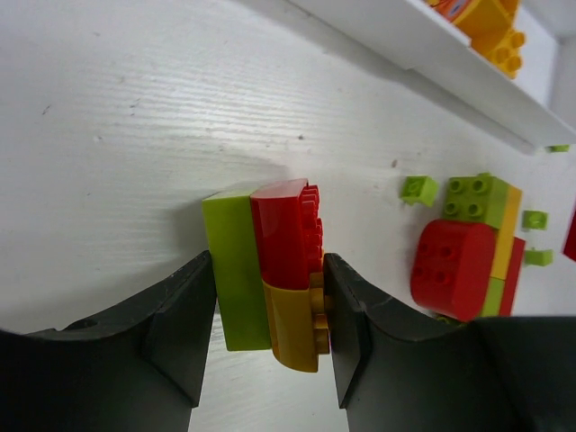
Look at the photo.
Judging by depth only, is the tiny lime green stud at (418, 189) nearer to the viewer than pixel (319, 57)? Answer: no
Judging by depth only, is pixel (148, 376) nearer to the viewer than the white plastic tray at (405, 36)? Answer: yes
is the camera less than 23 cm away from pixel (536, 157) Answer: no
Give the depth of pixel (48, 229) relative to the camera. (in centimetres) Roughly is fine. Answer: 13 cm
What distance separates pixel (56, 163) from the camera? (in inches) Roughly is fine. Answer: 5 in
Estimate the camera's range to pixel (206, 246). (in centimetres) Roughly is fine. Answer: 16 cm
